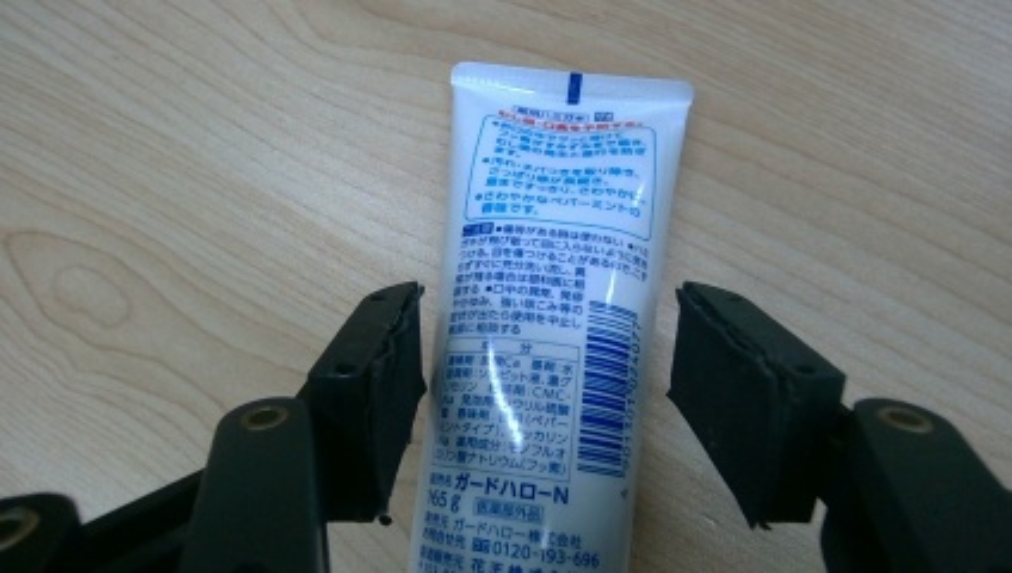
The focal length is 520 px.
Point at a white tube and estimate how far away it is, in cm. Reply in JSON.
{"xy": [550, 275], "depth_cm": 10.4}
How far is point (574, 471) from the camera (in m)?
0.089
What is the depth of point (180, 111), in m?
0.148
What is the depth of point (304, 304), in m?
0.133
